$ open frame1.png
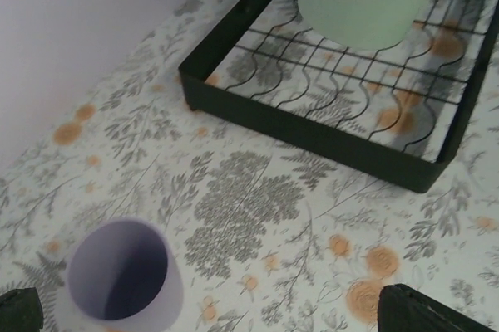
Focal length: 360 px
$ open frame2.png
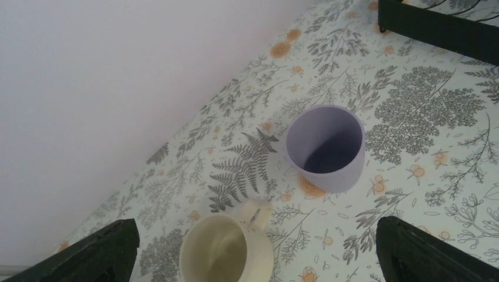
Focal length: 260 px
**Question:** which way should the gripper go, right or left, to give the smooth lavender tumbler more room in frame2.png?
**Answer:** left

